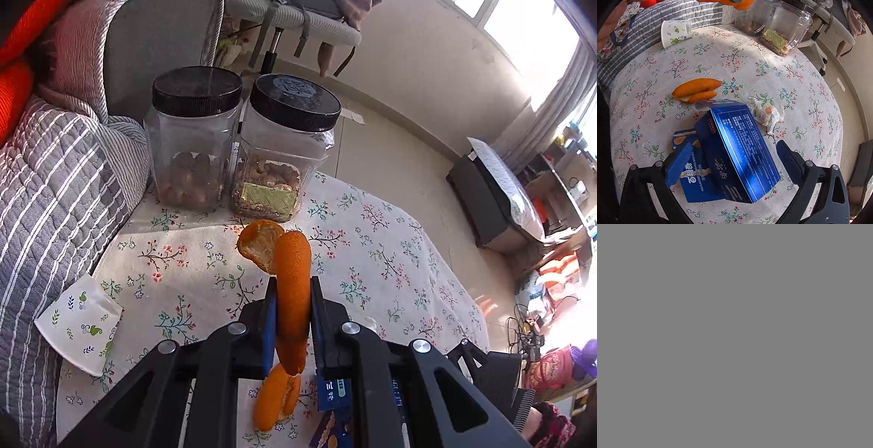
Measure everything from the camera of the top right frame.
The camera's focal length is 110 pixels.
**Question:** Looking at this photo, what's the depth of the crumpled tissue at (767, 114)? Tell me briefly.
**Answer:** About 13.8 cm.

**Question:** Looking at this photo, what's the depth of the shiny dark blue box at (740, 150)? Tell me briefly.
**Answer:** About 9.5 cm.

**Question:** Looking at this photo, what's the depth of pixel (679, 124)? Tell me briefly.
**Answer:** About 14.4 cm.

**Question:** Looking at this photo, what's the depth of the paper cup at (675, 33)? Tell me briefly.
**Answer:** About 17.3 cm.

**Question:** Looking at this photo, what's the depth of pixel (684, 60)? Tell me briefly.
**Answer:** About 18.6 cm.

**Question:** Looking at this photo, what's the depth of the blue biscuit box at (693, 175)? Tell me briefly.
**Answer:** About 10.7 cm.

